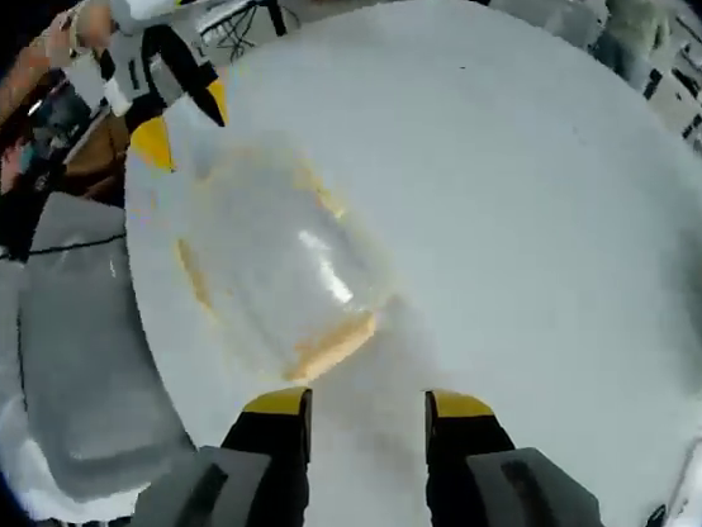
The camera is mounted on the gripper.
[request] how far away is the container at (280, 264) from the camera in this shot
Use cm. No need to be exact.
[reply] 24
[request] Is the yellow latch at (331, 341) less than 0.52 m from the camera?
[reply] yes
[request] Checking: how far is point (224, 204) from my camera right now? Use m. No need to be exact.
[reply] 0.29
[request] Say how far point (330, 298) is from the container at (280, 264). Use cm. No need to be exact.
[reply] 6
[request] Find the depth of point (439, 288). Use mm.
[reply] 209
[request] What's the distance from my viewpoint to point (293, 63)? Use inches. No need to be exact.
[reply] 16
